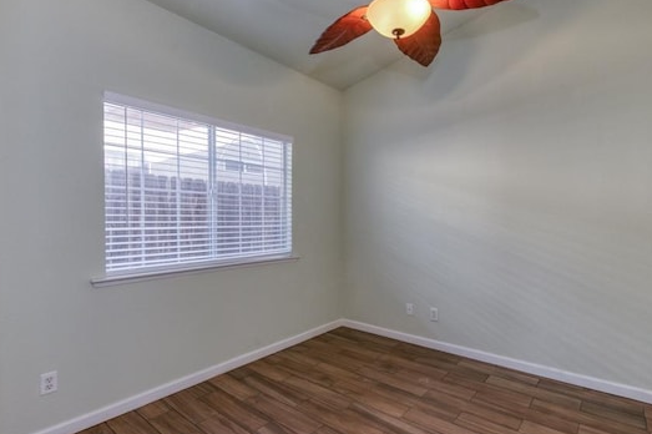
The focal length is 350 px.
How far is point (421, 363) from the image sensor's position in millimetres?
2928

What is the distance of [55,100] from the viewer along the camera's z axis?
1996 millimetres

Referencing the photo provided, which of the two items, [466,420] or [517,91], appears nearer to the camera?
[466,420]

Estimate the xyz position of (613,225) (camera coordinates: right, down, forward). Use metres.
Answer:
(2.02, 0.06, 2.31)

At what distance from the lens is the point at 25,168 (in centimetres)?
192

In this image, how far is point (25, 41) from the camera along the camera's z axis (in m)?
1.90

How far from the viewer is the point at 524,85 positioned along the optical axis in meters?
2.63

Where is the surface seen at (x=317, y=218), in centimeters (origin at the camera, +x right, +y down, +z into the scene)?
(-8, 1, 363)

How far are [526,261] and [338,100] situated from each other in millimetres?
2492

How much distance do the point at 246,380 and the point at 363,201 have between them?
1.98 metres

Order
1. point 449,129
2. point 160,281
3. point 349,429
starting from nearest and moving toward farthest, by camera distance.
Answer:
1. point 349,429
2. point 160,281
3. point 449,129

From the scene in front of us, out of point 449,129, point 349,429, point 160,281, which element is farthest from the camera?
point 449,129

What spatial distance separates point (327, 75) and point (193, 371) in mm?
2857

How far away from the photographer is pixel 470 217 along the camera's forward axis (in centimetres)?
293

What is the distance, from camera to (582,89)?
2.38 metres

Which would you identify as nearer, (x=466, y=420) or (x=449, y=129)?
(x=466, y=420)

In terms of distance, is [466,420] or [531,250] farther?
[531,250]

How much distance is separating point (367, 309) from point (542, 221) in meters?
1.93

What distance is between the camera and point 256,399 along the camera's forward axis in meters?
2.44

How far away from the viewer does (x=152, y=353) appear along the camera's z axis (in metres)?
2.45

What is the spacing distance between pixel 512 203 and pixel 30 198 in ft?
10.4

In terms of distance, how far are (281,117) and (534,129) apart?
2159 millimetres

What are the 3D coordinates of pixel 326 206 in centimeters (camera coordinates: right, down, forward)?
(1, -12, 372)
